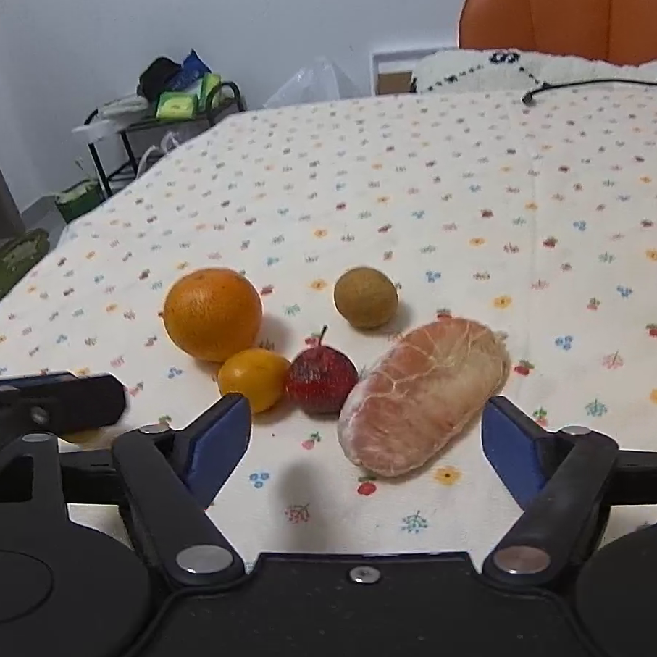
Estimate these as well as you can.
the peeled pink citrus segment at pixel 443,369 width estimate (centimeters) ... 3.7
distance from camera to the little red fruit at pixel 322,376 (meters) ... 0.187
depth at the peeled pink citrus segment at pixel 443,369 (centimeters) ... 18.0
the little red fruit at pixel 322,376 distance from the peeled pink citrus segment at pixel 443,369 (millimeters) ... 42
